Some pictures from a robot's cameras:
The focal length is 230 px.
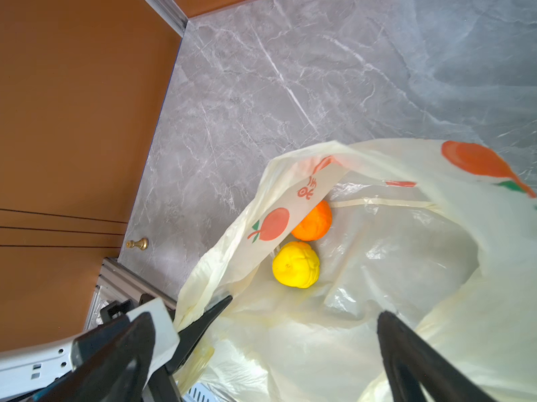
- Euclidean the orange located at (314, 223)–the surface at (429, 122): 8.7 inches
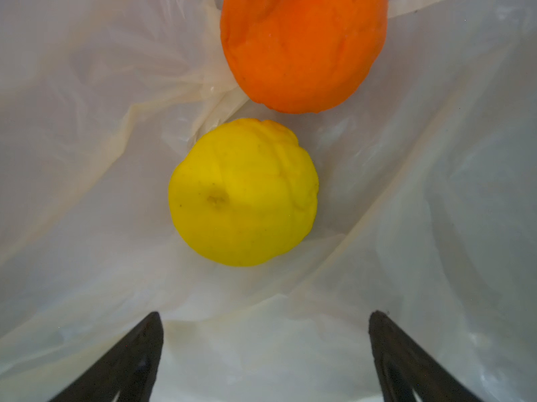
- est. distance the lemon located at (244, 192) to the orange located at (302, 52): 2.1 inches
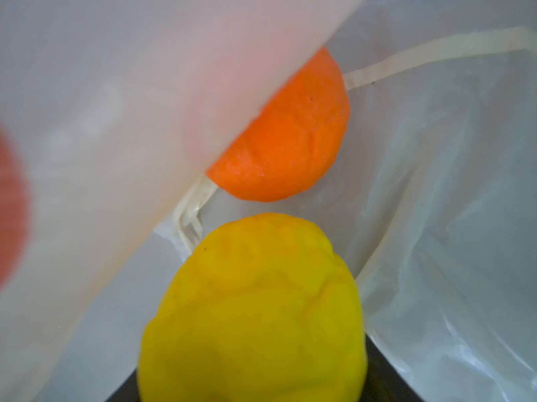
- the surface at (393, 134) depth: 4.4 inches
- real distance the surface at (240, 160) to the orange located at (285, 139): 0.7 inches
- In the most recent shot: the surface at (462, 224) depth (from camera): 4.2 inches
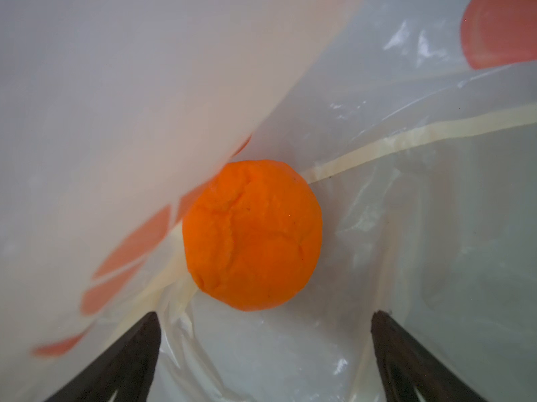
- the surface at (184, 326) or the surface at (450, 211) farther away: the surface at (184, 326)
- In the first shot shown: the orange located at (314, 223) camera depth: 13.3 inches
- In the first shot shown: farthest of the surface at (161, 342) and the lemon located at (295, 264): the lemon located at (295, 264)
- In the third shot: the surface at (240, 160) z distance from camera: 3.4 inches
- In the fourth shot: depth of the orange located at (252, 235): 3.9 inches
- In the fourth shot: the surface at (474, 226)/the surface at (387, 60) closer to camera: the surface at (474, 226)
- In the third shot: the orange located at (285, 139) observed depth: 3.2 inches
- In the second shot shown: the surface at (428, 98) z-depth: 4.5 inches
